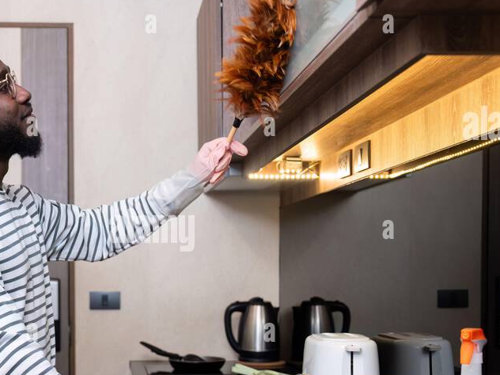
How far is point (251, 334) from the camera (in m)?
2.816
